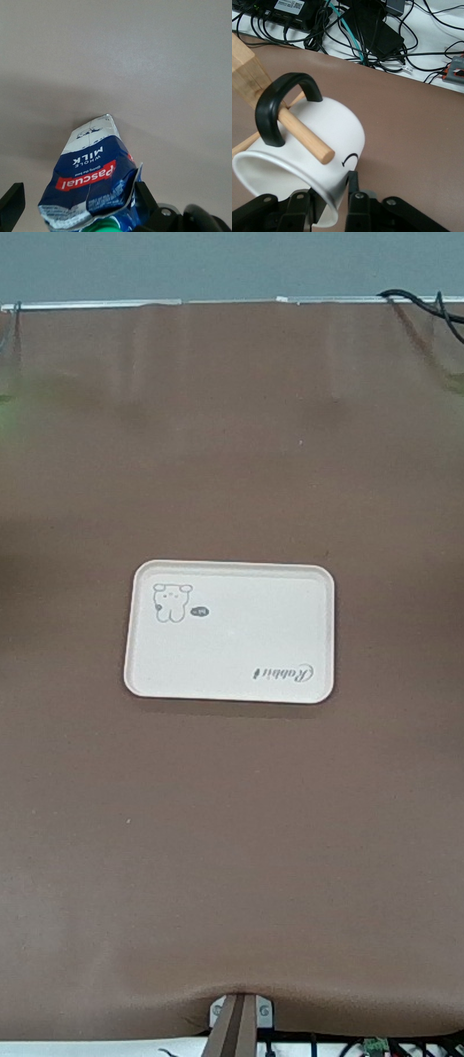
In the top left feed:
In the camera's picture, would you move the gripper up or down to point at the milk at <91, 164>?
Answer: Pointing the TCP at the milk at <91, 164> means moving it in the image up.
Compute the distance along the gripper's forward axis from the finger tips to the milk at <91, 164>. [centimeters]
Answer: The forward offset of the milk at <91, 164> from the gripper's fingertips along the tool axis is 1.6 cm.
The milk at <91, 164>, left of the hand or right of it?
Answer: Relative to my fingers, the milk at <91, 164> is on my right.
